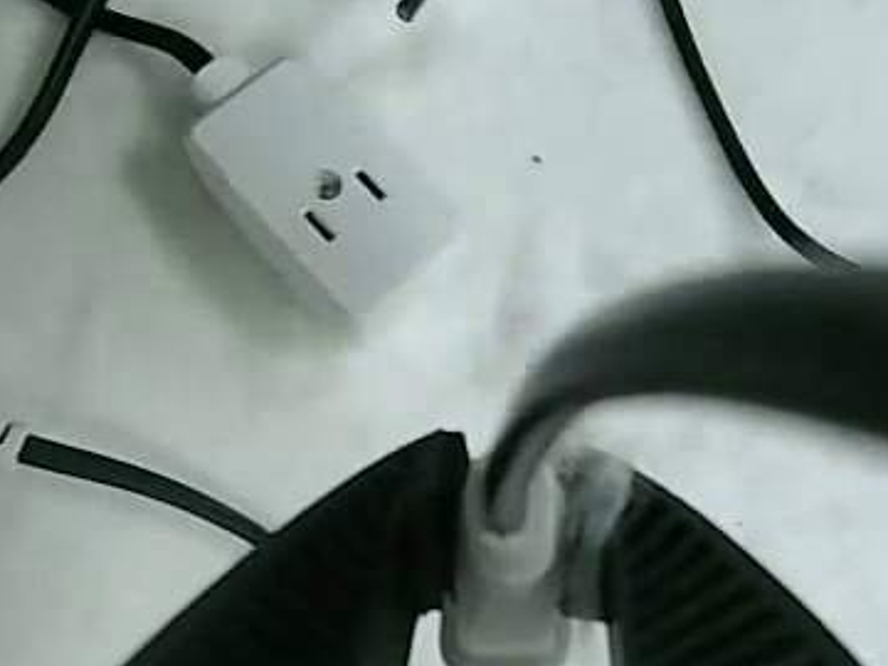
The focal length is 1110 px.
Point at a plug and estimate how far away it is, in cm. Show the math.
Location: (334, 208)
Edge pixels: (207, 68), (403, 280)
Span in the image = sqrt((403 - 207)^2 + (280 - 68)^2) = 289 px
Physical span: about 5.3 cm
Distance = focal length * physical span / span in the image = 1110 * 5.3 / 289 = 20.4 cm
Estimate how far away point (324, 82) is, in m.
0.20
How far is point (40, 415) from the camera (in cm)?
19.6
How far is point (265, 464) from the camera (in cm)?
20.4
